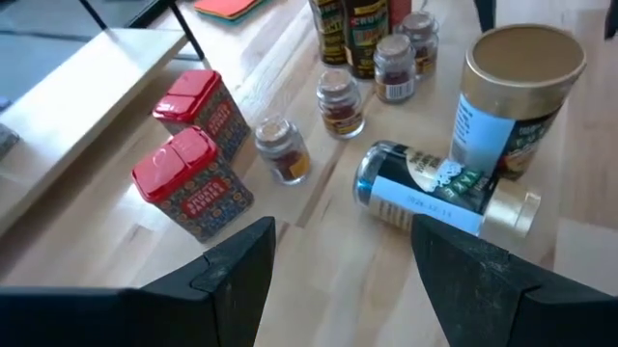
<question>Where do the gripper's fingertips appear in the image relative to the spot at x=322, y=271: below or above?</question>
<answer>above</answer>
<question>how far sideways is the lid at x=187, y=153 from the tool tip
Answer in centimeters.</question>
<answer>left: 10.5 cm</answer>
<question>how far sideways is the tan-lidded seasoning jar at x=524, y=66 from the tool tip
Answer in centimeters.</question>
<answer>right: 10.9 cm</answer>
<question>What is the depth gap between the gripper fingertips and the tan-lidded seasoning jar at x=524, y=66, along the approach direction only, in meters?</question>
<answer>roughly 0.088 m</answer>
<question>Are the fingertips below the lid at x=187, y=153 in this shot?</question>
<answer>yes</answer>
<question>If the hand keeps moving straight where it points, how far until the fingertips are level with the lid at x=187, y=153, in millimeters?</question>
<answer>roughly 132 mm</answer>
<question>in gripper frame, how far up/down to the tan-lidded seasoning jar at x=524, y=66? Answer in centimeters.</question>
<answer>up: 5.4 cm</answer>
